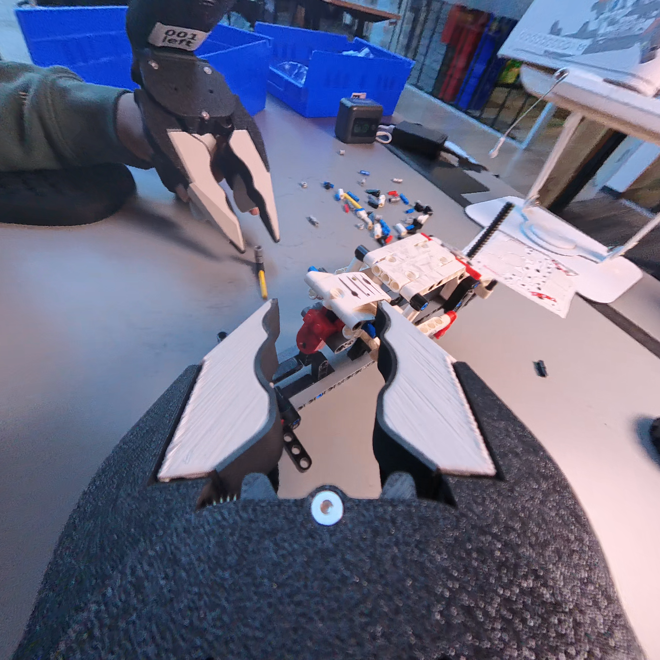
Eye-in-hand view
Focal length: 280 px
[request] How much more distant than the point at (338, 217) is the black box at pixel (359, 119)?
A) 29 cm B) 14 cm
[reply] B)
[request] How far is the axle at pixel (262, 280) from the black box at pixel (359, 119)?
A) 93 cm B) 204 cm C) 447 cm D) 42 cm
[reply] D)
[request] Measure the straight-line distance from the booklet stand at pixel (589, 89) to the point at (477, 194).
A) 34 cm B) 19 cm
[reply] B)
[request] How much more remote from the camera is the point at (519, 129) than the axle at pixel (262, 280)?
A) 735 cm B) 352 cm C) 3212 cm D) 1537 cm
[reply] B)
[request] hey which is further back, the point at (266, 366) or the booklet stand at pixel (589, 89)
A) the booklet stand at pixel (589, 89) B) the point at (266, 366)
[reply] A)
